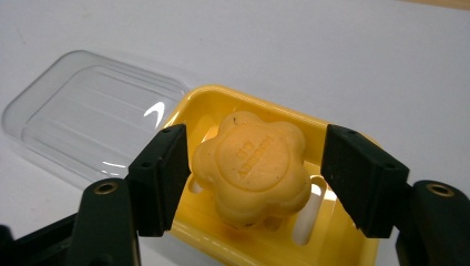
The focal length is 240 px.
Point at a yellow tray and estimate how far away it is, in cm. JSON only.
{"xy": [338, 246], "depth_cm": 13.1}
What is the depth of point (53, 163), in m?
0.182
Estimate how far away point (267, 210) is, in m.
0.115
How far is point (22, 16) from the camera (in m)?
0.283
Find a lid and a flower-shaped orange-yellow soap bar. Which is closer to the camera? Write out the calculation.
Lid: at (87, 115), depth ≈ 20.3 cm
Flower-shaped orange-yellow soap bar: at (248, 169), depth ≈ 12.0 cm
Compare the depths: 12.0 < 20.3
Closer: flower-shaped orange-yellow soap bar
